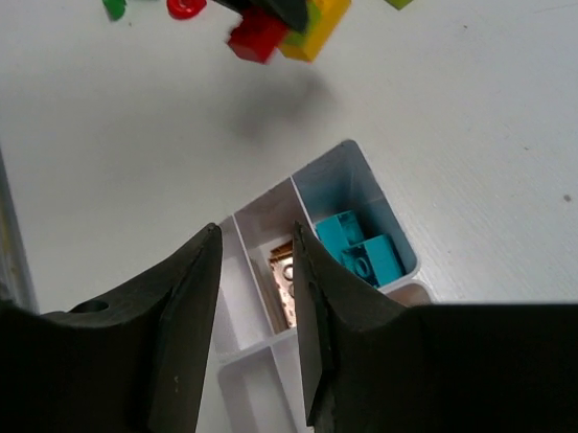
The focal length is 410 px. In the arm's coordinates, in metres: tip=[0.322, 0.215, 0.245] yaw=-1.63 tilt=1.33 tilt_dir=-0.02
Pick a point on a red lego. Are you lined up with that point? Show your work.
Red lego: at (254, 40)
Going straight down, the gripper lands at: (306, 318)
Gap right in the image ≈ -0.020 m
Gap up in the image ≈ 0.168 m
Image right, in the arm's axes = (cos(yaw), sin(yaw)) = (cos(-1.63), sin(-1.63)) = (-0.059, -0.998)
Image up, in the arm's axes = (-sin(yaw), cos(yaw)) = (0.998, -0.059)
Move = gap right × image right + gap up × image up = -0.020 × (-0.059, -0.998) + 0.168 × (0.998, -0.059) = (0.169, 0.010) m
New position = tip + move = (0.322, 0.215) + (0.169, 0.010) = (0.491, 0.225) m
Distance to move = √(0.169² + 0.010²) = 0.169 m
Lined up (within 0.02 m)? 0.169 ≥ 0.02, so no
